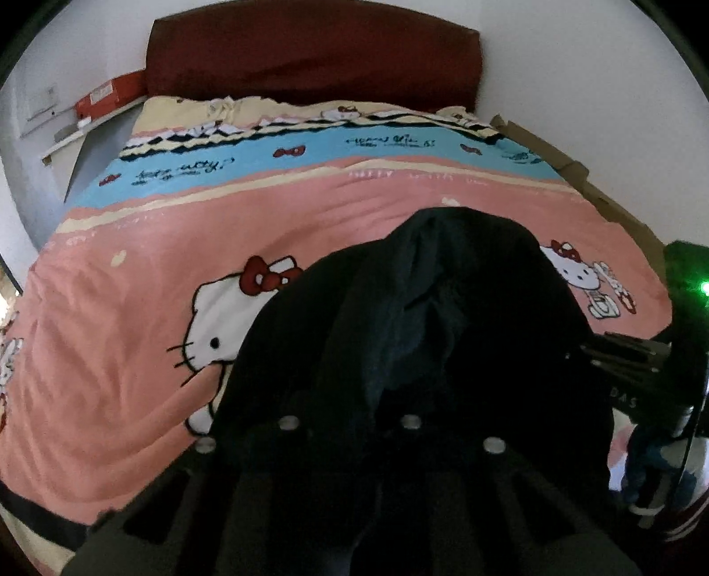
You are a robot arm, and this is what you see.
Between point (172, 403) and point (571, 239), which is further from where the shot was taken? point (571, 239)
Of point (162, 378) and the pink cat-print blanket seen at (176, 248), which is a longer way from the camera? Don't guess: give 'n/a' if it isn't shown. the pink cat-print blanket seen at (176, 248)
